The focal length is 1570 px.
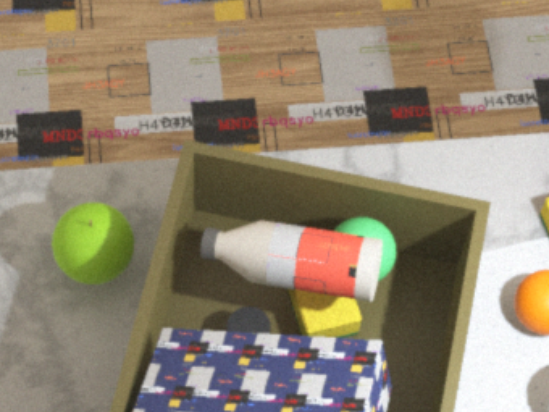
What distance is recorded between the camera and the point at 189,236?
63.17 inches

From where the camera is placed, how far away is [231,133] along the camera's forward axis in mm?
2403

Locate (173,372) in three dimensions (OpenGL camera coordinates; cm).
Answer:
(-9.1, -15.0, -140.6)

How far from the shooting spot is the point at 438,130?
2422 millimetres

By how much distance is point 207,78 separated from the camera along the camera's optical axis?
2448 millimetres

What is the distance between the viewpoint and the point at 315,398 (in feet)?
4.445

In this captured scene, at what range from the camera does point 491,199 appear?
164.4 centimetres

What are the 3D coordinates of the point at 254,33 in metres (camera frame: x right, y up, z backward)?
(-0.032, 0.272, -2.492)

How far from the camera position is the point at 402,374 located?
5.062 feet

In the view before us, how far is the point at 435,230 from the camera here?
1.550m

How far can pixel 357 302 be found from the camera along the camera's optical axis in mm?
1577
